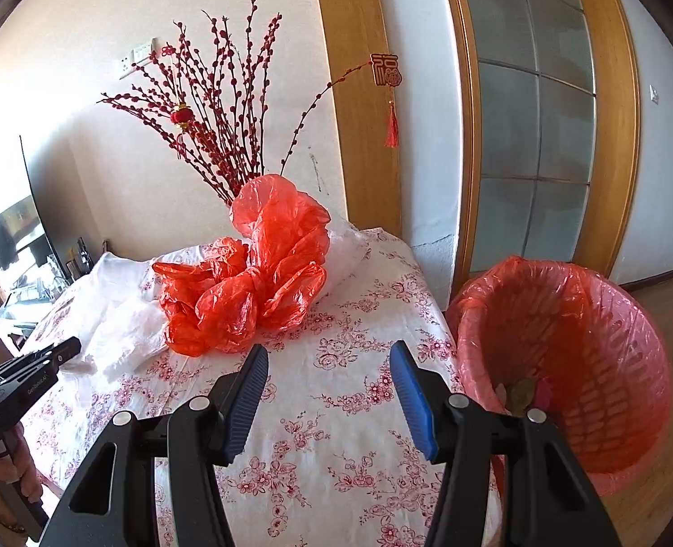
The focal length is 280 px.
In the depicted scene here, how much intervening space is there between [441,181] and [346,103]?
1.178ft

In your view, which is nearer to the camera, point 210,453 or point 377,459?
point 210,453

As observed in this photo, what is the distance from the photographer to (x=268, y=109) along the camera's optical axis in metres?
0.65

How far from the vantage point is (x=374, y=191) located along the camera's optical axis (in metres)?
0.77

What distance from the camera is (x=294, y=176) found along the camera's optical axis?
0.76m

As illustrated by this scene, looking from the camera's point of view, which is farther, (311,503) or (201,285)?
(201,285)

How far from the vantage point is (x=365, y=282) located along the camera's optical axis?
1.025ft

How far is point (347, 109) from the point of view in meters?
0.64

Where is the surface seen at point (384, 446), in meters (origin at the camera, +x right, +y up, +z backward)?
(0.034, -0.117, -0.160)

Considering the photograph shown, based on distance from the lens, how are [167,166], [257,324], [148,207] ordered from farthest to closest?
1. [148,207]
2. [167,166]
3. [257,324]

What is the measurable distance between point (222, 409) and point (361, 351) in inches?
6.72

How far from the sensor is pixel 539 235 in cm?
117.1

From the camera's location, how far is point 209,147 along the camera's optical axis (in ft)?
1.33

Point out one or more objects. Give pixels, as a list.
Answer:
- red plastic bag (568, 346)

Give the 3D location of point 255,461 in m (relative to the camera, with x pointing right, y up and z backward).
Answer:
(-0.055, -0.130, -0.154)

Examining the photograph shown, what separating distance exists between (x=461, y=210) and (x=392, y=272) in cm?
61.3

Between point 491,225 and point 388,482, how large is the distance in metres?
1.30

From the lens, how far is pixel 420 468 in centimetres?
14.2
